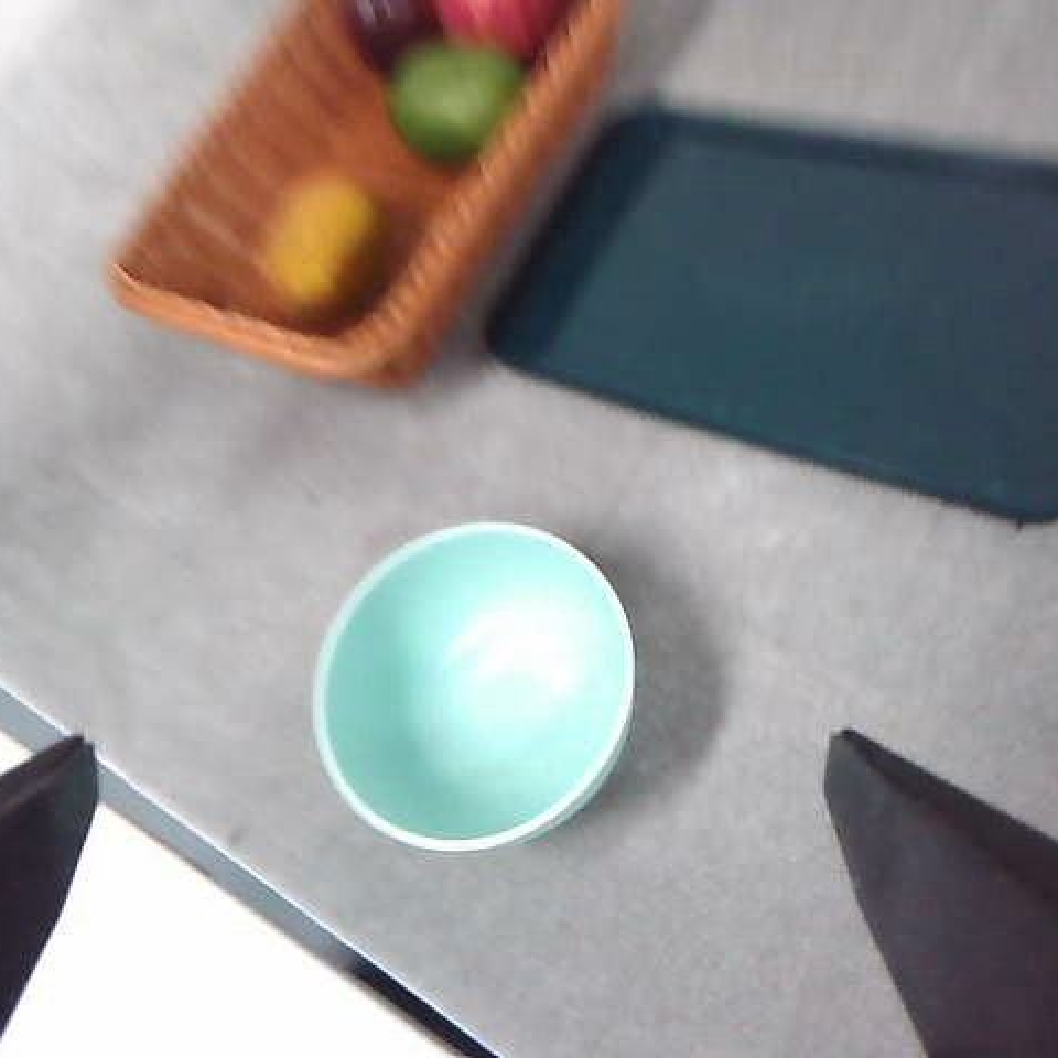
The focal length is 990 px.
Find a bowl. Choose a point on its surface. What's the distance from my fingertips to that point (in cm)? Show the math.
Where the fingertips would meet: at (468, 764), depth ≈ 12.3 cm
Bowl: at (477, 686), depth ≈ 40.5 cm
Forward = object depth − fingertip depth = 40.5 − 12.3 = 28.2 cm
Right of the fingertips ≈ 0.6 cm
Down from the fingertips ≈ 3.6 cm
Distance = √(forward² + right² + down²) = √(28.2² + 0.6² + 3.6²) = 28.4 cm
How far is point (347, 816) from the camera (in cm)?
40.2
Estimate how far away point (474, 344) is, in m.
0.490
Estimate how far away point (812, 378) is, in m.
0.412
